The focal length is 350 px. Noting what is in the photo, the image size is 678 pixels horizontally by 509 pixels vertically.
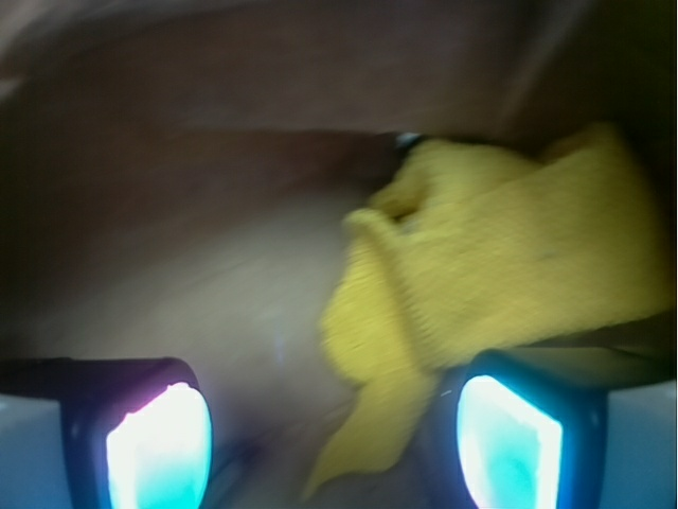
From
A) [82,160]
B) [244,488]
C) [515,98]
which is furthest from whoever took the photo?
[244,488]

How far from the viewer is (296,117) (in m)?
0.084

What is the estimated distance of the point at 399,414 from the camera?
0.108m

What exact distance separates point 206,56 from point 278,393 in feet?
0.340

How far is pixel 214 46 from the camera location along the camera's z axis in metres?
0.060

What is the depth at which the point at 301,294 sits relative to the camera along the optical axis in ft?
0.437

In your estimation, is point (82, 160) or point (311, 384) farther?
point (311, 384)

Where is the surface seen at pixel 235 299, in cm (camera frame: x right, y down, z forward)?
(-3.2, 1.5, 13.1)

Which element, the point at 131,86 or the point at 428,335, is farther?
the point at 428,335

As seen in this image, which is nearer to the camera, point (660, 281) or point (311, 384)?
point (660, 281)

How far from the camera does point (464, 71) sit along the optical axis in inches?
2.45

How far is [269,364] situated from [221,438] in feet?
0.095

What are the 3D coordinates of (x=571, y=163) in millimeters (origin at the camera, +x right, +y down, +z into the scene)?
(52, -20, 69)

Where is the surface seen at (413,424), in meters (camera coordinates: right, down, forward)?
(0.029, 0.053, 0.110)

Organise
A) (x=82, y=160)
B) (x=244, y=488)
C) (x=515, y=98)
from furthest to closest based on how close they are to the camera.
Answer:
(x=244, y=488), (x=82, y=160), (x=515, y=98)

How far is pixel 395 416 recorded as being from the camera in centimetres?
10.8

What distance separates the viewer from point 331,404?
12.2cm

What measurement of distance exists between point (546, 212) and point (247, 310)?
0.326 feet

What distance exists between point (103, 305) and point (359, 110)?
4.36 inches

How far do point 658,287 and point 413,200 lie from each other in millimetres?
59

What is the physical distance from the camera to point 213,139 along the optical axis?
0.106 m

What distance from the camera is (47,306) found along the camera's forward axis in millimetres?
117
